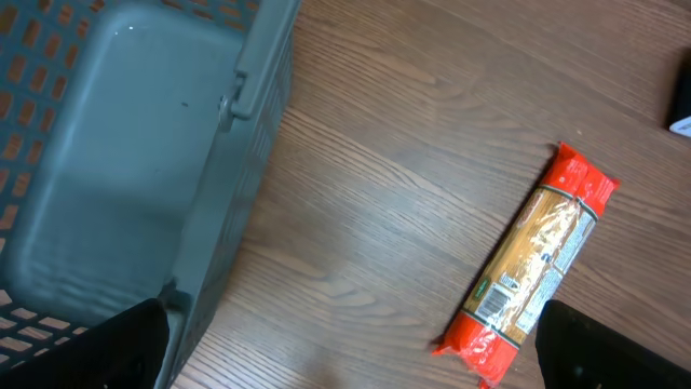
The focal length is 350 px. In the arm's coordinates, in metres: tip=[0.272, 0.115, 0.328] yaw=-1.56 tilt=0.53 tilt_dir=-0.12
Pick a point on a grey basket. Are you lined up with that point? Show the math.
Grey basket: at (145, 81)
Going straight down, the gripper lands at: (324, 241)
Offset right in the picture ~ -0.216 m
Offset up in the picture ~ 0.189 m
Picture right, in the arm's axes = (cos(yaw), sin(yaw)) = (cos(-1.56), sin(-1.56)) = (0.011, -1.000)
Picture up, in the arm's axes = (-sin(yaw), cos(yaw)) = (1.000, 0.011)
Move = offset right * picture right + offset up * picture up = -0.216 * (0.011, -1.000) + 0.189 * (1.000, 0.011) = (0.187, 0.218) m
Goal = tip + move = (0.272, 0.115) + (0.187, 0.218) = (0.459, 0.333) m
Length of the move = sqrt(0.187**2 + 0.218**2) = 0.287 m
Lined up (within 0.02 m)? 0.287 >= 0.02, so no
